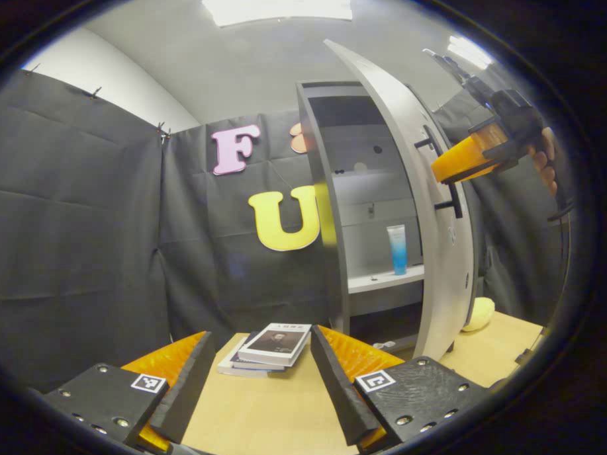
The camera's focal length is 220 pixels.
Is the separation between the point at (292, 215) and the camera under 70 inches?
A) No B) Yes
B) Yes
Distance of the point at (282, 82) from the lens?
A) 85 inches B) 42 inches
A) 85 inches
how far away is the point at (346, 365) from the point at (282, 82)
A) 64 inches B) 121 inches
B) 121 inches
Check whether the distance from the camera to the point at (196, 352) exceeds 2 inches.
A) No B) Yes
B) Yes
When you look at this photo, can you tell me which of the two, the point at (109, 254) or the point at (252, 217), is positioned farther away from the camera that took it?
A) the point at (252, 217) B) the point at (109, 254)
A) the point at (252, 217)
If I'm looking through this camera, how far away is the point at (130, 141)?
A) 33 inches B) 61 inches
A) 33 inches
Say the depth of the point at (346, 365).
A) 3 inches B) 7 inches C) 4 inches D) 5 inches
C) 4 inches
